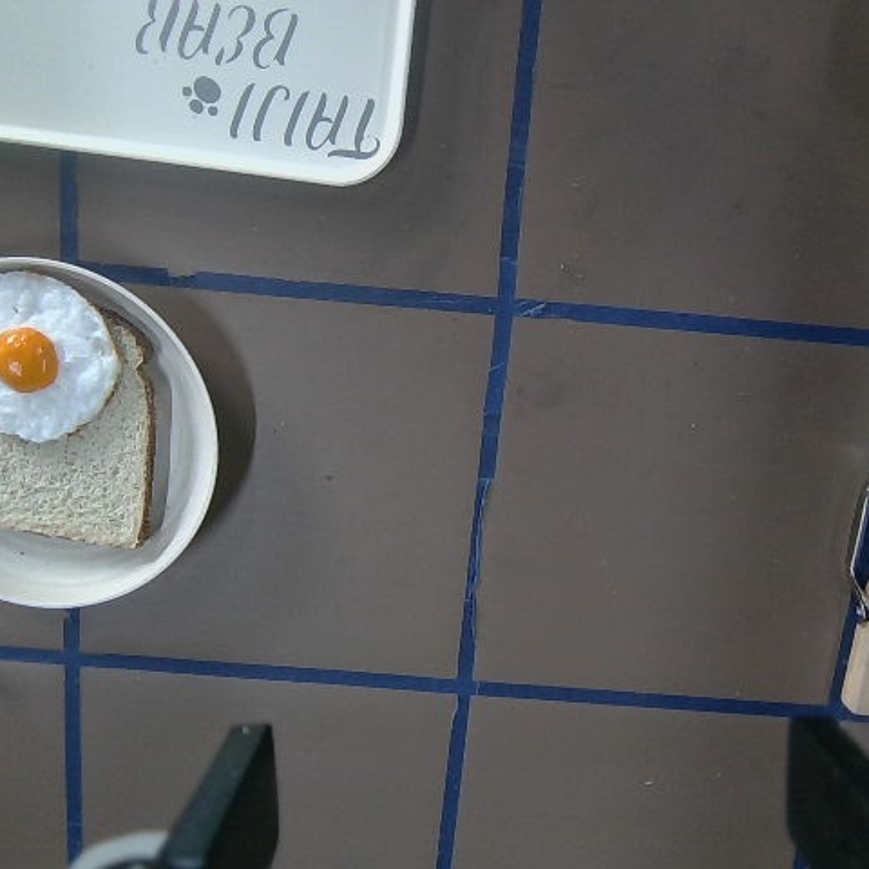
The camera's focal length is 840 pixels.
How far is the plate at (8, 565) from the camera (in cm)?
48.6
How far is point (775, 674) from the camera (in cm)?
53.2
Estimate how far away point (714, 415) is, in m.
0.49
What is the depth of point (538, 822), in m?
0.55
